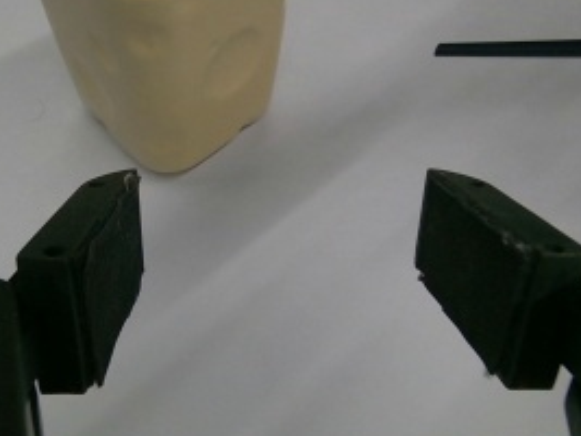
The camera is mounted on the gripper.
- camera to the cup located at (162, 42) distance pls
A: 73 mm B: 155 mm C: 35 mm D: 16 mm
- B
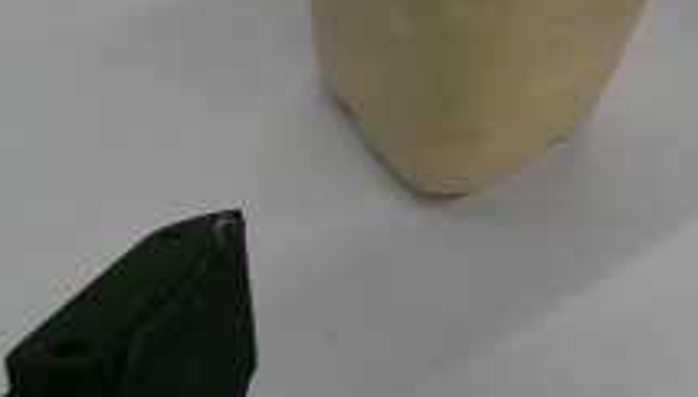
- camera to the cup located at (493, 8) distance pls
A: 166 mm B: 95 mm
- A
